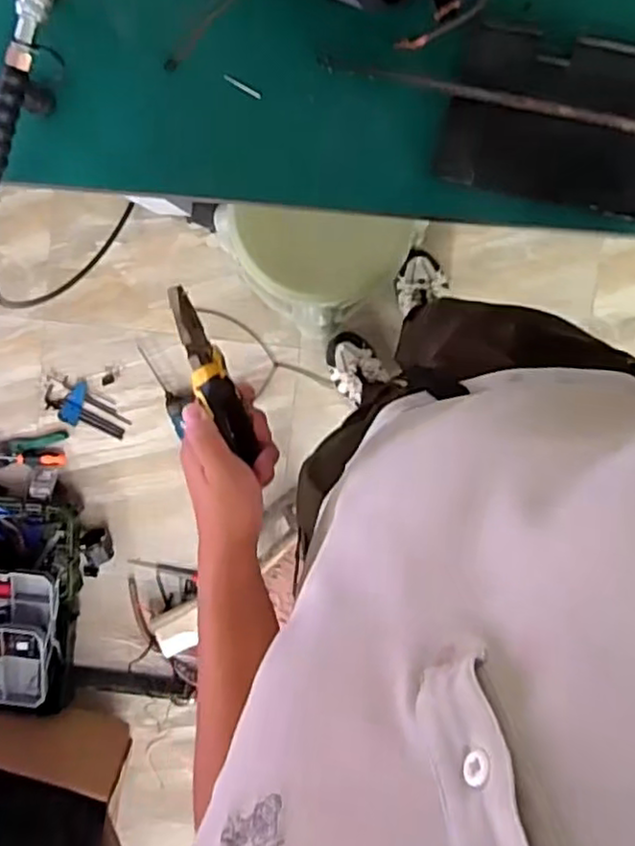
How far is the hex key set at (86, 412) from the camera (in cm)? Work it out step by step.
Opposite edges: (51, 380), (111, 437)
Actual size: about 19.6 cm
Size in pixels = sqrt((111 - 51)^2 + (437 - 380)^2) = 83 px
Focal length: about 670 px
Distance = focal length * actual size / size in pixels = 670 * 19.6 / 83 = 158.2 cm
